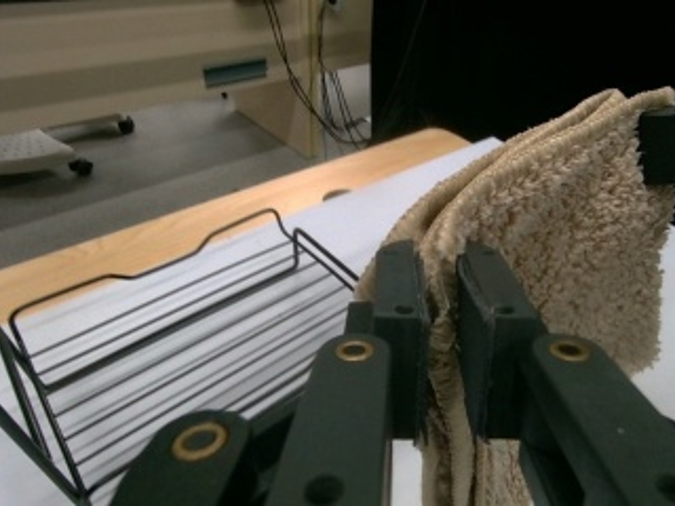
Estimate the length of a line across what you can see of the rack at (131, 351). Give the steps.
Actual size ~ 24.2 cm
Edges: (13, 384), (316, 242)
Apparent size = sqrt((316 - 13)**2 + (384 - 242)**2) = 335 px
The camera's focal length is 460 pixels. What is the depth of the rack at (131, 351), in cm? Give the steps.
Depth = focal length * actual size / apparent size = 460 * 24.2 / 335 = 33.2 cm
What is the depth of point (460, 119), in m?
1.57
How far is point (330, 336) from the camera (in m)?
0.35
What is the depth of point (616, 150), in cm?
13.4
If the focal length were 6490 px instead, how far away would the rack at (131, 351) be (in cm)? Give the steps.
Depth = focal length * actual size / apparent size = 6490 * 24.2 / 335 = 468.8 cm
